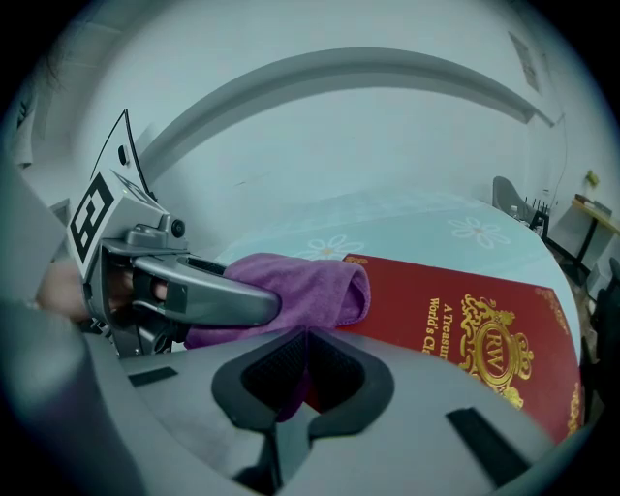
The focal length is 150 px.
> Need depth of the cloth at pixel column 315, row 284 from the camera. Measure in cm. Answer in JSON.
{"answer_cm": 11.2}
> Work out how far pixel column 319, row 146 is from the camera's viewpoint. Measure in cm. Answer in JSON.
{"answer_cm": 64.8}
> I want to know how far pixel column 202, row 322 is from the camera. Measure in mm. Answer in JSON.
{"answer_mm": 73}
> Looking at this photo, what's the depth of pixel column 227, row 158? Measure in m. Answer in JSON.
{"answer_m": 0.672}
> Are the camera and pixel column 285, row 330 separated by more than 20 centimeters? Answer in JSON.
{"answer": false}
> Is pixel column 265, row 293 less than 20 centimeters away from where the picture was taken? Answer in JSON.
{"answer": true}
